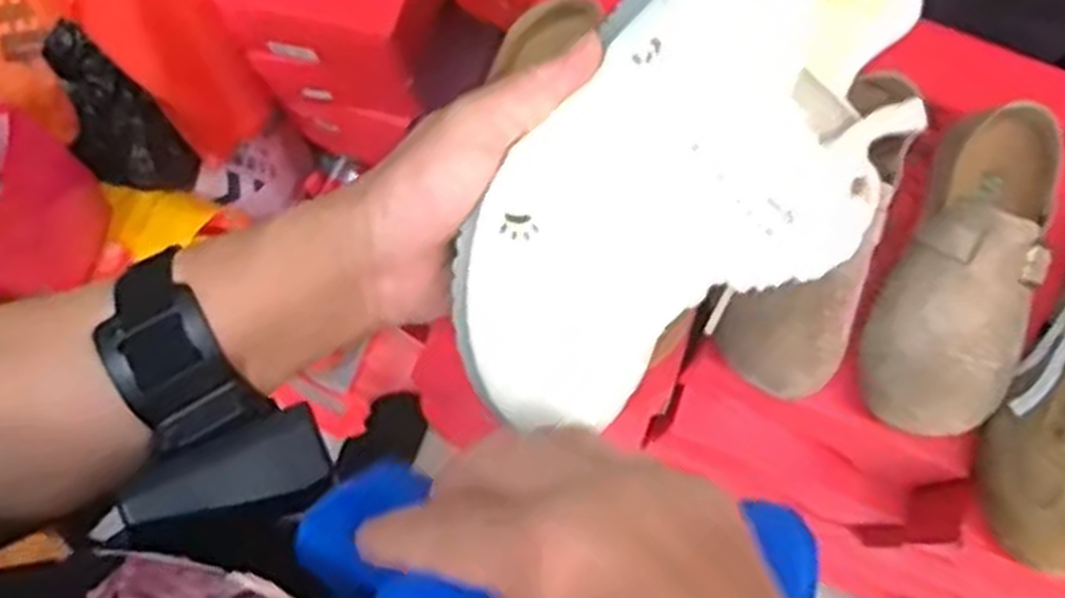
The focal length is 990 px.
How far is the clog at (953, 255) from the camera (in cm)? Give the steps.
Edges: (1036, 104), (904, 434)
Real size ≈ 22.2 cm
Size in pixels = √((1036 - 904)² + (434 - 104)²) = 355 px
Distance from the camera = focal length · real size / size in pixels = 990 · 22.2 / 355 = 61.9 cm
